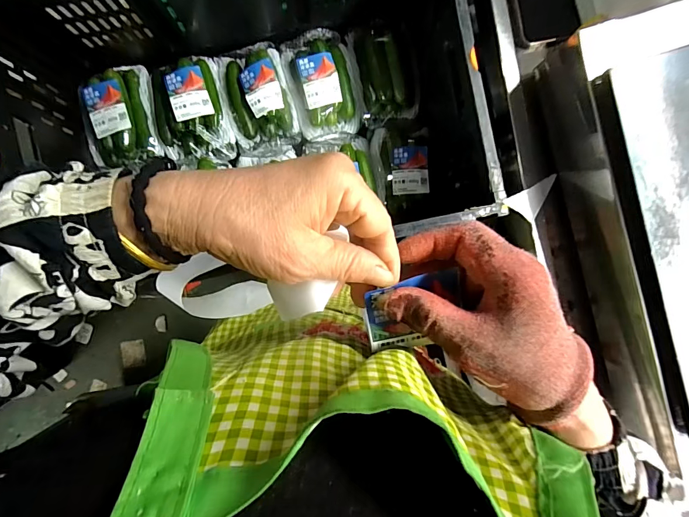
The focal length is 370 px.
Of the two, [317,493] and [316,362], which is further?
[316,362]

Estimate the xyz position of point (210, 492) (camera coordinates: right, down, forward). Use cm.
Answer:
(-4.7, 8.2, 13.0)

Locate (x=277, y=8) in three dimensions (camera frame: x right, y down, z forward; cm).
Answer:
(-11.2, -41.6, 61.9)

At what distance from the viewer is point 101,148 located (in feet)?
1.973

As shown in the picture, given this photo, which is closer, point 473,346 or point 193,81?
point 473,346

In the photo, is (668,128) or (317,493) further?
(668,128)

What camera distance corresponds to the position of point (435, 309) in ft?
0.701

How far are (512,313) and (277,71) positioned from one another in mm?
577

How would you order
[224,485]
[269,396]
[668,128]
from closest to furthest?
[224,485], [269,396], [668,128]

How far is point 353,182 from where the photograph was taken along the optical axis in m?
0.188

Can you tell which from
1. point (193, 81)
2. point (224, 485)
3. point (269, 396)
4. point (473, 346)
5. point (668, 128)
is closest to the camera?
point (224, 485)

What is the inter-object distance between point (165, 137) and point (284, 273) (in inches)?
21.23

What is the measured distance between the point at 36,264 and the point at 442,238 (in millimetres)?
207

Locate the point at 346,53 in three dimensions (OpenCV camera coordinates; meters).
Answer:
(0.003, -0.349, 0.631)

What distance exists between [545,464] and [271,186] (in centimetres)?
19.0

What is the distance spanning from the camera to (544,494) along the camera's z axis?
16.8 centimetres

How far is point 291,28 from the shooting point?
0.621 meters

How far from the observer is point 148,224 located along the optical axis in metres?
0.179

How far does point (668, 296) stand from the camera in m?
0.375

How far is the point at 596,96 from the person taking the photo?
0.378 m

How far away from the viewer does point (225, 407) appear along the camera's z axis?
16.6 cm

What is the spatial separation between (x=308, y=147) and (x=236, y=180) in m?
0.492

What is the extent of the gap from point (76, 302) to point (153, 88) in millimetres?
537
